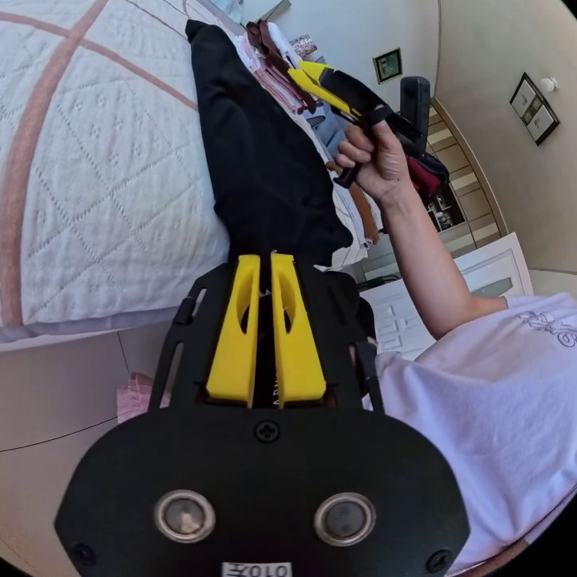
<question>Could you tell me how far apart point (69, 187) and point (157, 112) really are? Use centimetres.</question>
<answer>9 cm</answer>
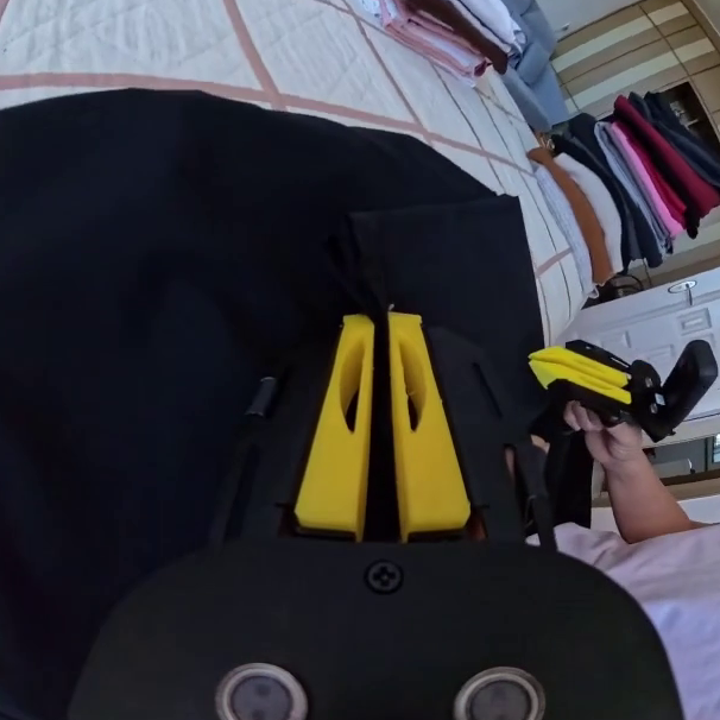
<question>Could you tell me how far apart point (157, 425) and point (441, 510) really are? Use centimetres.</question>
<answer>9 cm</answer>
